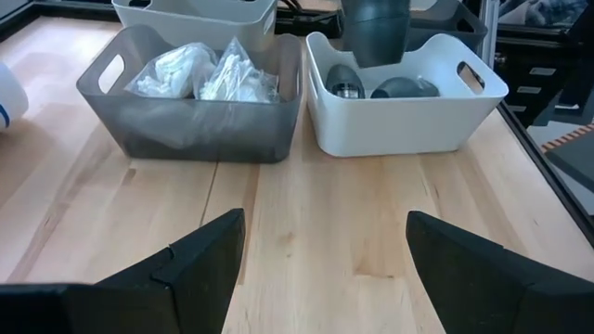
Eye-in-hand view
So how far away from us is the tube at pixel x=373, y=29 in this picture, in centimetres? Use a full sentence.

The camera sees the tube at pixel x=373, y=29 at a depth of 21.1 centimetres.

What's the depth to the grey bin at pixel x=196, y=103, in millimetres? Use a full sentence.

The grey bin at pixel x=196, y=103 lies at roughly 259 millimetres from the camera.

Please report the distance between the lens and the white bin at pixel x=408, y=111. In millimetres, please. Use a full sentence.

Along the camera's viewing axis, the white bin at pixel x=408, y=111 is 286 millimetres out.

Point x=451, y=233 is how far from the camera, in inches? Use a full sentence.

In this image, the depth of point x=451, y=233 is roughly 3.3 inches.

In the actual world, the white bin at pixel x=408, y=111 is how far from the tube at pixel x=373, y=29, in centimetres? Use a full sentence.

The 3D distance between the white bin at pixel x=408, y=111 and the tube at pixel x=373, y=29 comes to 10.1 centimetres.

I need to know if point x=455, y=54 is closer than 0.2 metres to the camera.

No.

